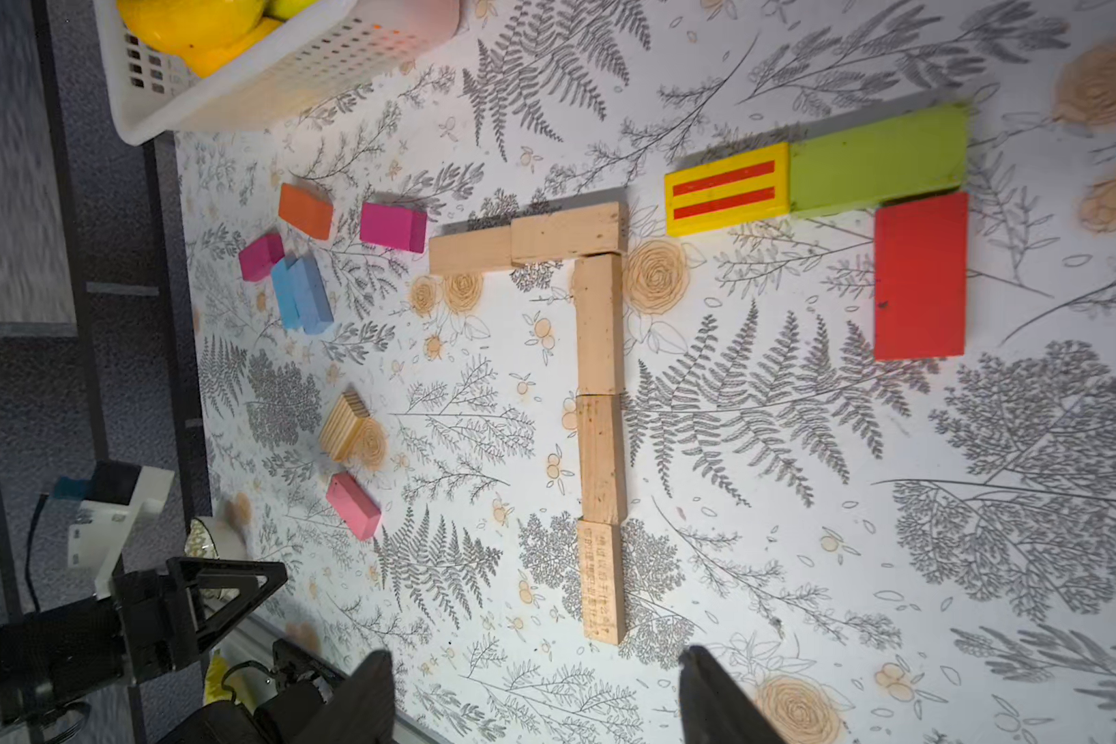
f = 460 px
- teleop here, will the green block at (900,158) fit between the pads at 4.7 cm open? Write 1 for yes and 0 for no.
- 1
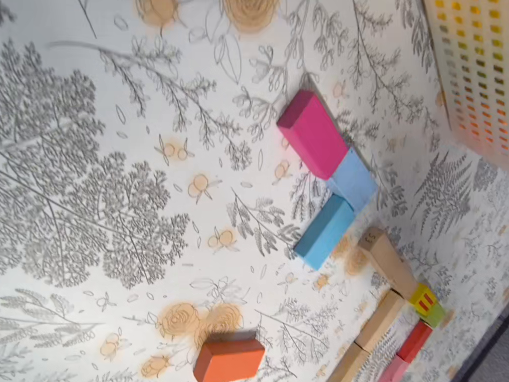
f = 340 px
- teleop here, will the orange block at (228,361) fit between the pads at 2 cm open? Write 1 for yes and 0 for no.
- 0
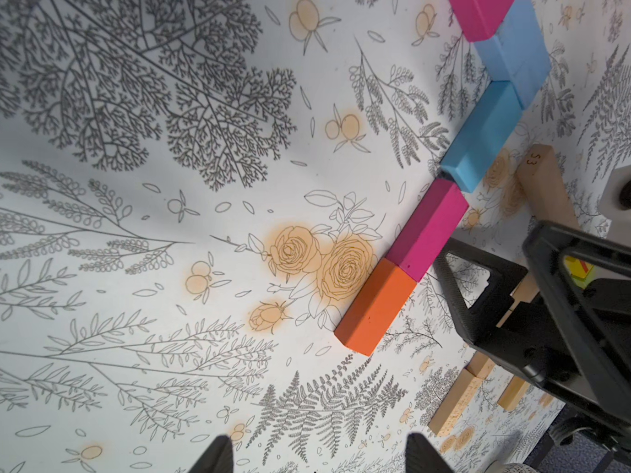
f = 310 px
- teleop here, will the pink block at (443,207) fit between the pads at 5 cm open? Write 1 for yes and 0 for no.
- 1
